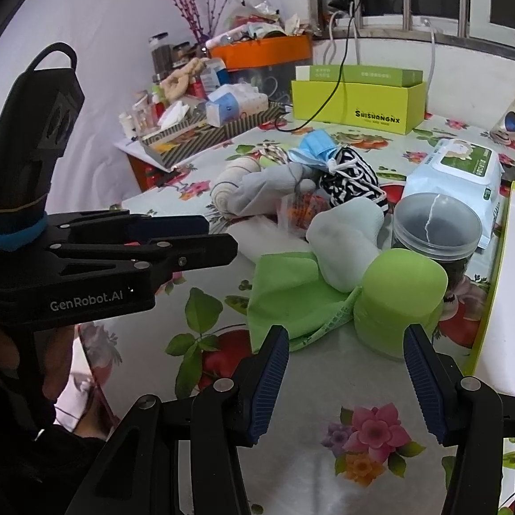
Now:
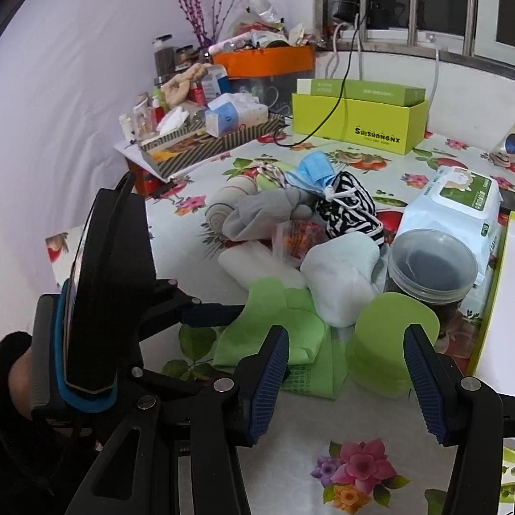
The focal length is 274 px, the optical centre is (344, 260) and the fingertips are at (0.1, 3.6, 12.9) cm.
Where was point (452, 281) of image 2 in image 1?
[458, 237]
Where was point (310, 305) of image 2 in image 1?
[316, 270]
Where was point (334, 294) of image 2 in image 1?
[340, 258]
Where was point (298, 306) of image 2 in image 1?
[304, 275]
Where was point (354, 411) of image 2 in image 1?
[365, 374]
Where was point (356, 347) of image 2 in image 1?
[363, 306]
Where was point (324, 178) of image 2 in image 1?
[326, 151]
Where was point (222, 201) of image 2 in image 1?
[226, 180]
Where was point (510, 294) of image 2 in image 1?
out of view
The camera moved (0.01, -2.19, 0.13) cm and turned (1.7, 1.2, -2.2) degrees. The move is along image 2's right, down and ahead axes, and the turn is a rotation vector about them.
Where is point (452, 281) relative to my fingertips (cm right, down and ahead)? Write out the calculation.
In image 1: (458, 237)
Lens distortion: too large to triangulate
Depth by eye ≈ 18.3 cm
Right of the camera ≈ 7.6 cm
Down from the camera ≈ 1.5 cm
Offset = (right, down, depth) − fingertips = (7.6, 1.5, 18.3) − (0.1, 3.6, 12.9) = (7.5, -2.1, 5.4) cm
Between the fingers? no
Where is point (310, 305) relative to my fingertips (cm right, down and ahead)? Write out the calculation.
In image 1: (316, 270)
Lens distortion: small
With the camera's turn undone = (316, 270) rotated by (-1.7, -1.2, 2.2) degrees = (310, 277)
Parallax in y = 277 − 305 = -28 px
Pixels from centre = 277 − 260 = 17 px
Depth = (focal length × move down − pixels from centre × move ahead) ÷ parallax = (274 × (-2.19) − 17 × 0.13) ÷ (-28) = (-600.06 − 2.21) ÷ (-28) = -602.27 ÷ (-28) = 21.5 cm
Right of the camera = (x − centre x) × depth ÷ focal length = (310 − 344) × 21.5 ÷ 274 = -2.7 cm
Down from the camera = (y − centre y) × depth ÷ focal length = (305 − 260) × 21.5 ÷ 274 = 3.5 cm
Offset = (right, down, depth) − fingertips = (-2.7, 3.5, 21.5) − (0.1, 3.6, 12.9) = (-2.8, -0.1, 8.6) cm
Between the fingers? no
